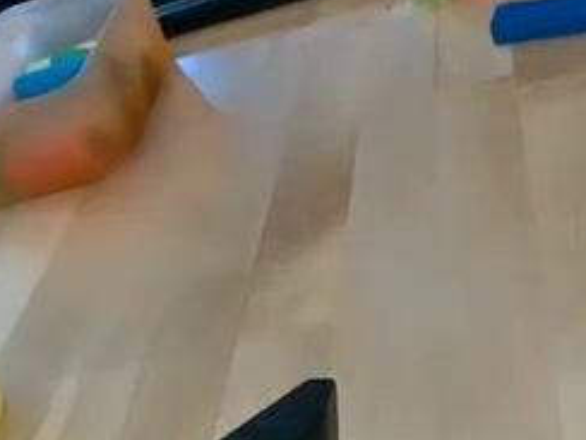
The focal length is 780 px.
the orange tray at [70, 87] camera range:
50.2cm
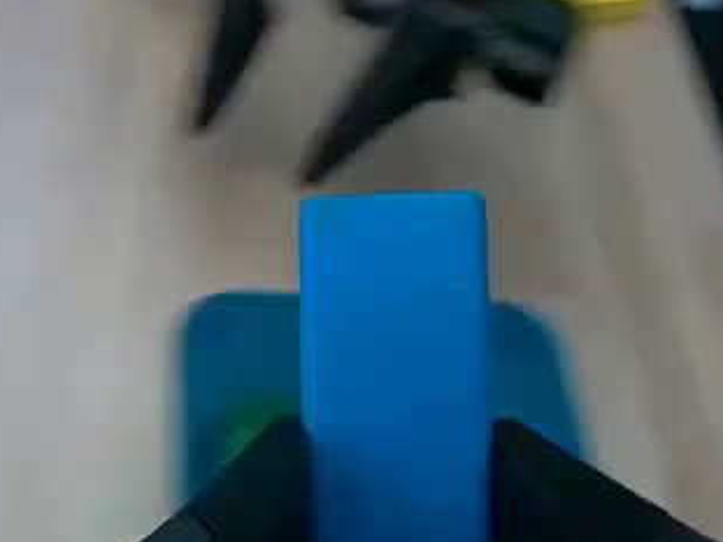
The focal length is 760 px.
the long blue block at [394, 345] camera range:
9.3cm
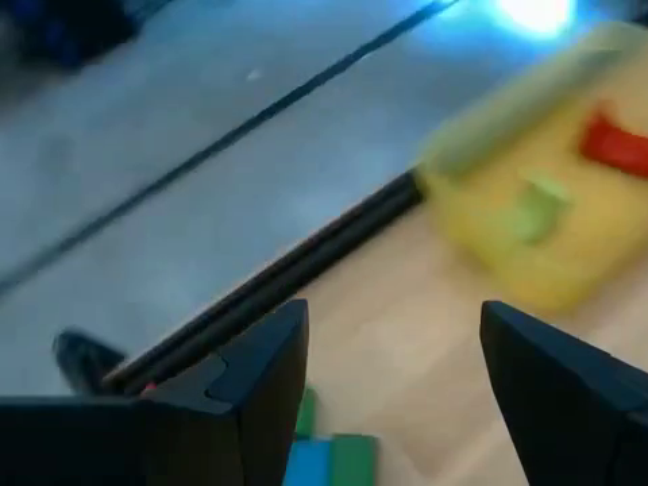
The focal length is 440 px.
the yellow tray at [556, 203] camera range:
27.5cm
